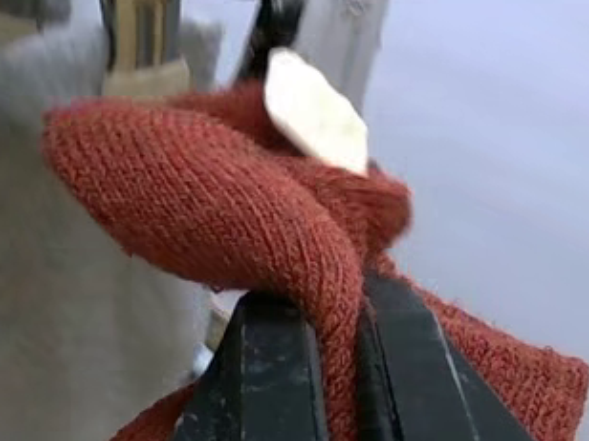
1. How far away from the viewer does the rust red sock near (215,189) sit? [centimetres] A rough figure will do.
8 centimetres
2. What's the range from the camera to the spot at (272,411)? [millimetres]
67 millimetres
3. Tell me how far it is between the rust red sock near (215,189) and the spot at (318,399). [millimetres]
27 millimetres
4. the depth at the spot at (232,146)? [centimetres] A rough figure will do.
9 centimetres
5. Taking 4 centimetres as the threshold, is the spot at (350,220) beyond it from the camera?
yep
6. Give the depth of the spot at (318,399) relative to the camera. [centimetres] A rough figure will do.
7 centimetres
